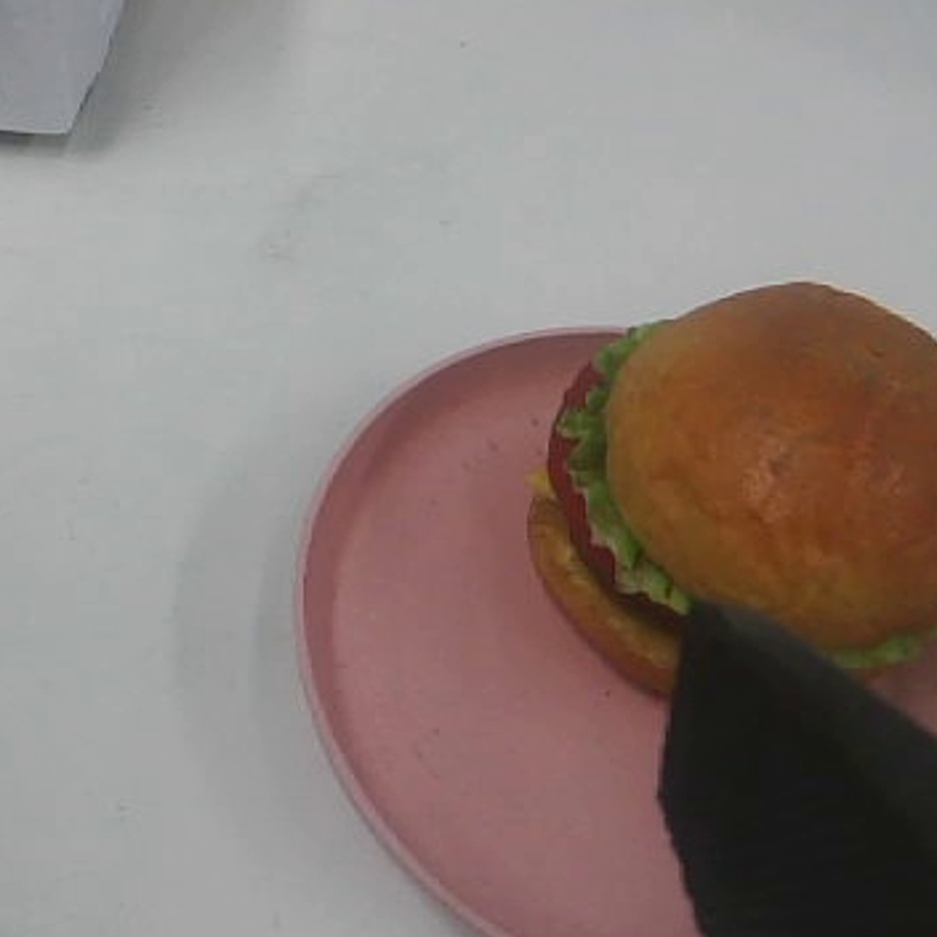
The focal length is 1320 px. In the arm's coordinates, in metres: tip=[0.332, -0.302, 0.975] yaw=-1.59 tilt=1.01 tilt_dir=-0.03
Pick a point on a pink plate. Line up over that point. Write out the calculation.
Pink plate: pixel (448, 706)
Spot straight below the gripper: below the picture
Offset right in the picture ≈ 0.055 m
Offset up in the picture ≈ 0.101 m
Picture right, in the arm's axes = (cos(yaw), sin(yaw)) = (cos(-1.59), sin(-1.59)) = (-0.019, -1.000)
Picture up, in the arm's axes = (-sin(yaw), cos(yaw)) = (1.000, -0.019)
Move = offset right · picture right + offset up · picture up = 0.055 · (-0.019, -1.000) + 0.101 · (1.000, -0.019) = (0.100, -0.057) m
New position = tip + move = (0.332, -0.302) + (0.100, -0.057) = (0.432, -0.359) m
Length of the move = √(0.100² + (-0.057)²) = 0.115 m
Lined up before the move (within 0.02 m)? 0.115 ≥ 0.02, so no
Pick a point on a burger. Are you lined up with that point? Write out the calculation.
Burger: pixel (786, 480)
Spot straight below the gripper: below the picture
Offset right in the picture ≈ 0.118 m
Offset up in the picture ≈ 0.111 m
Picture right, in the arm's axes = (cos(yaw), sin(yaw)) = (cos(-1.59), sin(-1.59)) = (-0.019, -1.000)
Picture up, in the arm's axes = (-sin(yaw), cos(yaw)) = (1.000, -0.019)
Move = offset right · picture right + offset up · picture up = 0.118 · (-0.019, -1.000) + 0.111 · (1.000, -0.019) = (0.109, -0.120) m
New position = tip + move = (0.332, -0.302) + (0.109, -0.120) = (0.441, -0.422) m
Length of the move = √(0.109² + (-0.120)²) = 0.162 m
Lined up (within 0.02 m)? 0.162 ≥ 0.02, so no
